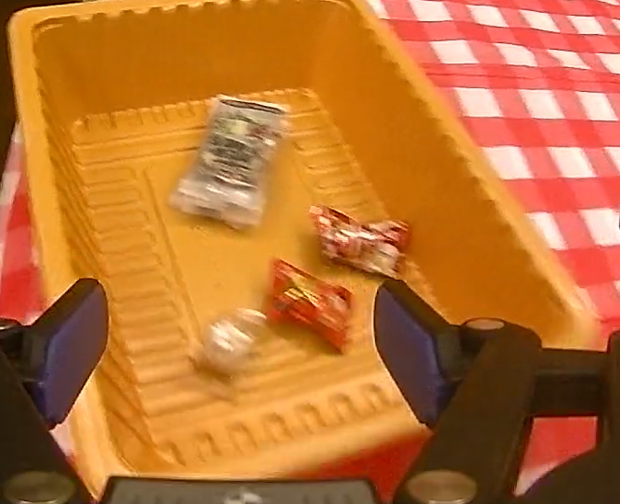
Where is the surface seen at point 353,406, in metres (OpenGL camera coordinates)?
(0.021, -0.074, -0.321)

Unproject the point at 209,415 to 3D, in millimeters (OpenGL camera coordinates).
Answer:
(-44, -76, -307)

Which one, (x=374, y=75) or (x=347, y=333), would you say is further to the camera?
(x=374, y=75)

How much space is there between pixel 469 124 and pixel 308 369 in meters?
0.221

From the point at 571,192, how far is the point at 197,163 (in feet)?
0.819

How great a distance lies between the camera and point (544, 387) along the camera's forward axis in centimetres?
9.5

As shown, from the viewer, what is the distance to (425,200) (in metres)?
0.369

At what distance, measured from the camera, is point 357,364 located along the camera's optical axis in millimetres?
337

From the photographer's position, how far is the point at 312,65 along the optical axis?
1.424ft

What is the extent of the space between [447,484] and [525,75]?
489 millimetres

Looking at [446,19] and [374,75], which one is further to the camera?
[446,19]

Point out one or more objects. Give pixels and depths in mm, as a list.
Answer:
- red-checked table [610, 58]: 554 mm

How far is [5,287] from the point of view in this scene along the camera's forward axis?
32.2 centimetres

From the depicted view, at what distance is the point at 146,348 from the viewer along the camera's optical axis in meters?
0.318

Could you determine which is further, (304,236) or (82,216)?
(304,236)

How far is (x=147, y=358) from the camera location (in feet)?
1.035

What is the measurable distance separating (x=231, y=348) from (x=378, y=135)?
0.159 m

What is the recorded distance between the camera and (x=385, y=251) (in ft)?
1.179
